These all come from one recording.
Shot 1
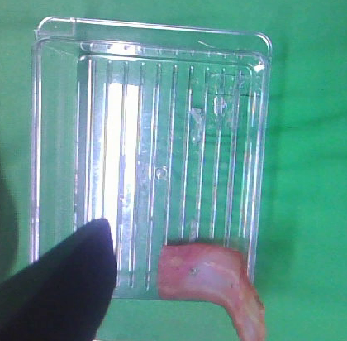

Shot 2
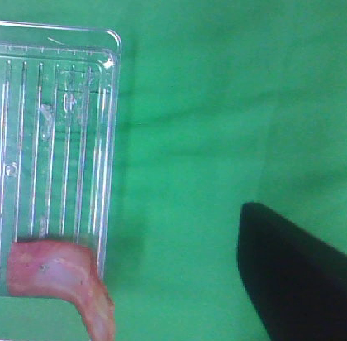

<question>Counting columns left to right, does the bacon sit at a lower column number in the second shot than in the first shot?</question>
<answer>yes</answer>
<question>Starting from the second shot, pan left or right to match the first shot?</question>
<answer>left</answer>
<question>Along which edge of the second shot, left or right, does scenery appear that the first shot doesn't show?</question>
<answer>right</answer>
